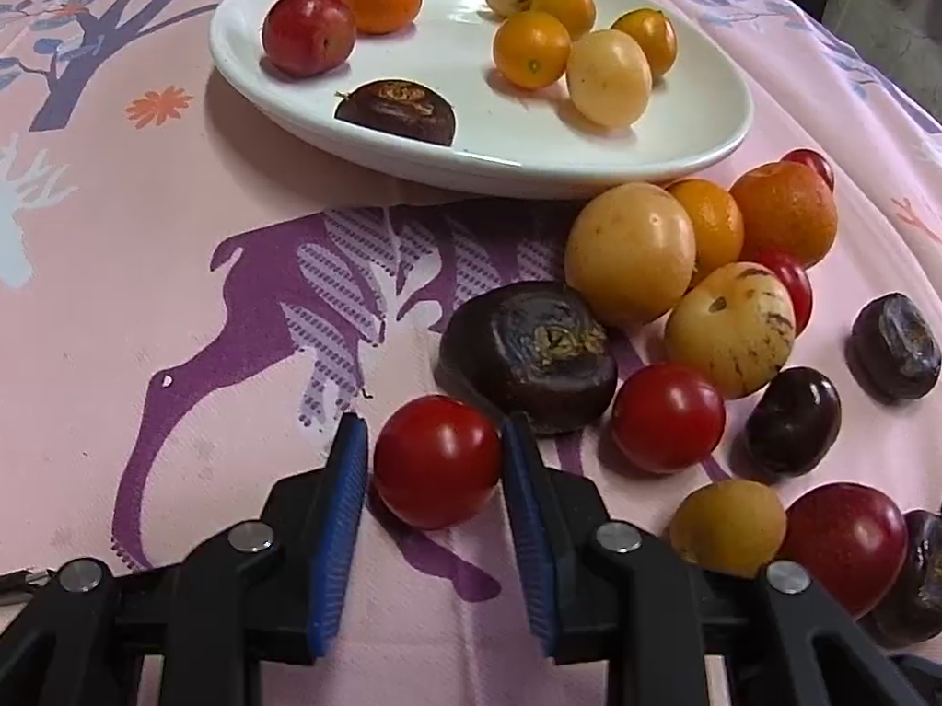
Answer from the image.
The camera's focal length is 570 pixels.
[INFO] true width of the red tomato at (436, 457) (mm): 27
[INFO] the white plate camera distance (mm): 221
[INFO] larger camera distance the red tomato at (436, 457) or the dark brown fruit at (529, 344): dark brown fruit
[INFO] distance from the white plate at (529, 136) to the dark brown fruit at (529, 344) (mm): 113
